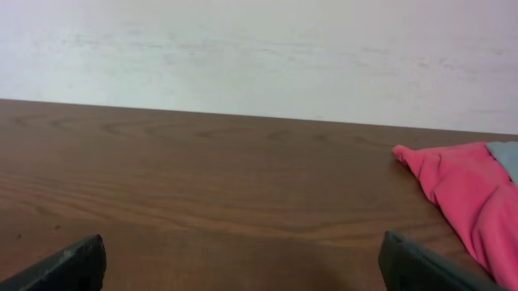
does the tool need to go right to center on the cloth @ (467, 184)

Yep.

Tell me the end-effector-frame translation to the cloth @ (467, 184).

31.1 cm to the right, 12.5 cm down, 25.9 cm forward.

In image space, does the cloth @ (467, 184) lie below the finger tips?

Nope.

